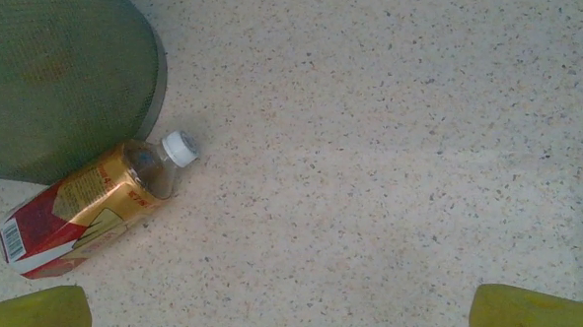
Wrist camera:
what's the side-to-side gap from the fingers to the bottle at pixel 95,208 146 mm left
From the fingertips, how far forward (along the gripper axis) is the bottle at pixel 95,208? 194 mm
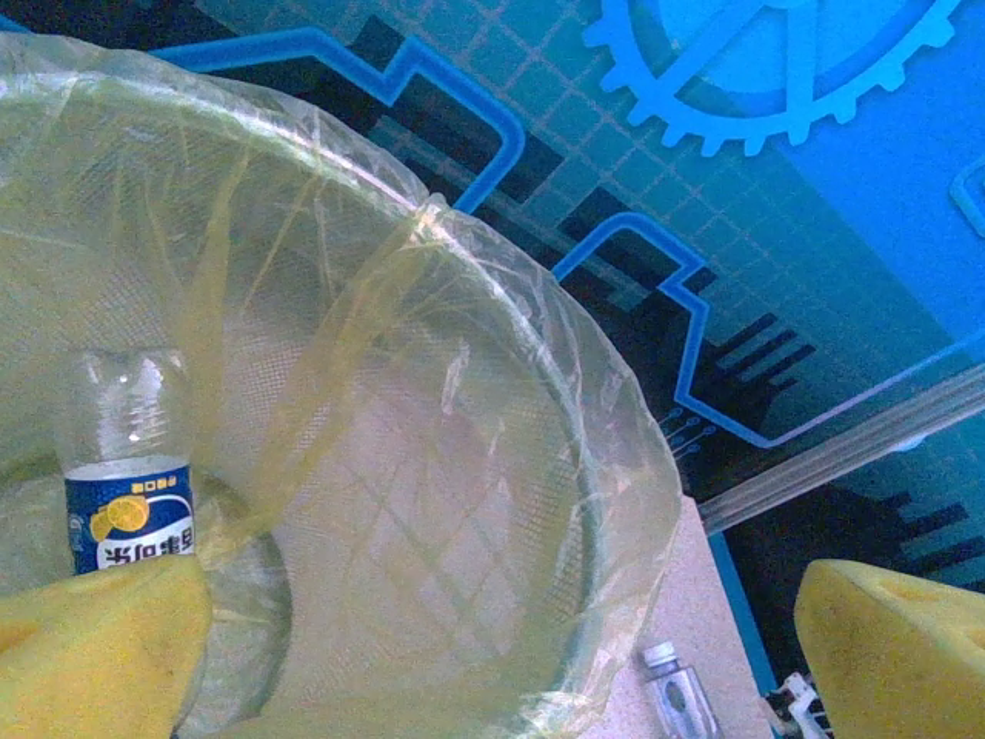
what's the side-to-side gap from the fingers to the bin at pixel 462,462 20 mm left
From the fingertips, how far forward (along the gripper axis) is the blue-labelled bottle at pixel 133,478? 161 mm
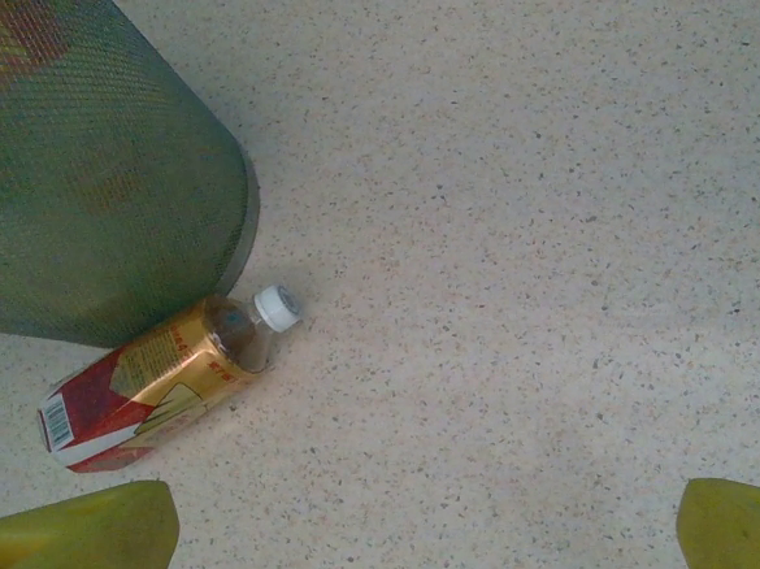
what's the side-to-side gap from the fingers to the bin at pixel 117,182 162 mm left
From the fingertips, how far forward (along the gripper axis) is the bin at pixel 117,182? 203 mm
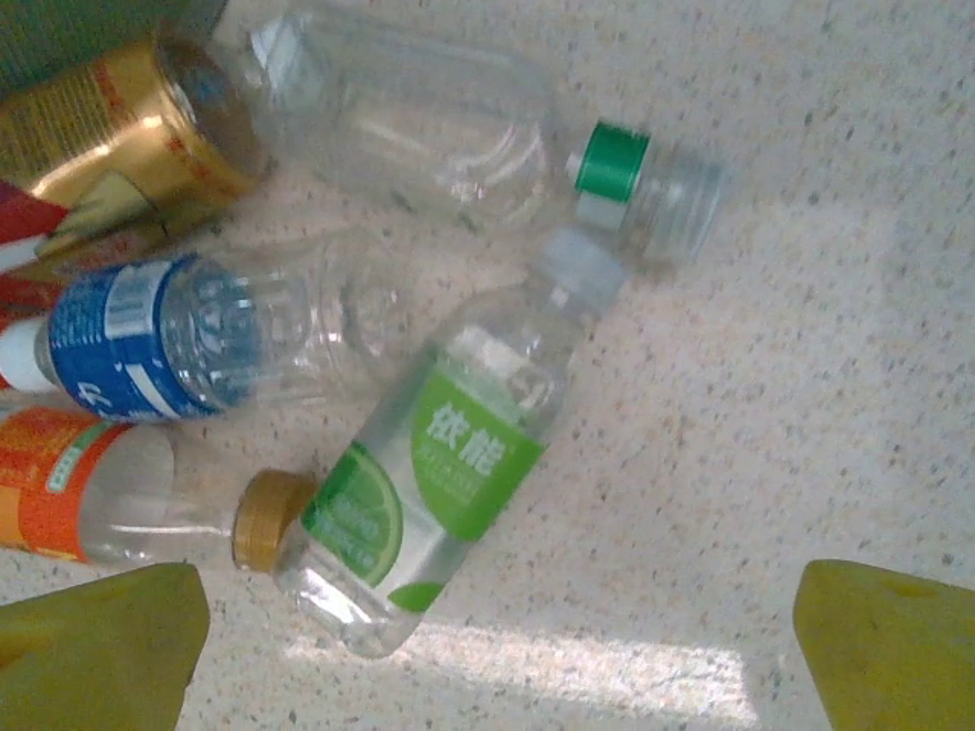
what's the side-to-side gap from the fingers to the green bottle at pixel 442,474 17 mm left
From the fingertips, how far forward (along the gripper axis) is the green bottle at pixel 442,474? 90 mm
